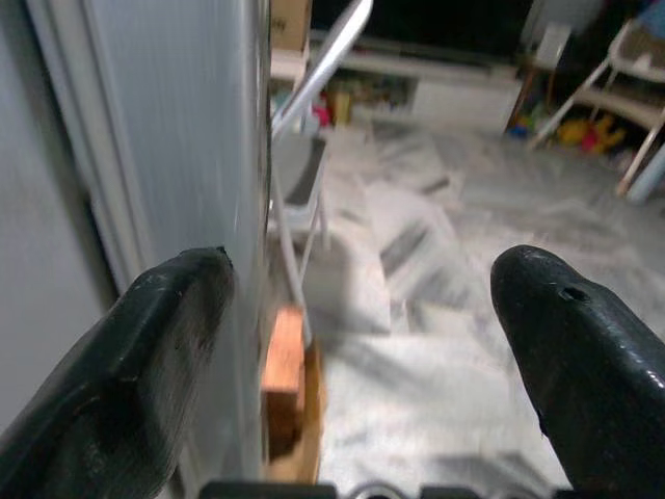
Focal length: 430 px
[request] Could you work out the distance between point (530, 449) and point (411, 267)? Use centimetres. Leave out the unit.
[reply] 59.2
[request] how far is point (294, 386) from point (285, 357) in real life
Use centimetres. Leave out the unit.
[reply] 6.3
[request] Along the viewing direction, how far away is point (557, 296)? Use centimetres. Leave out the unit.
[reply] 7.7
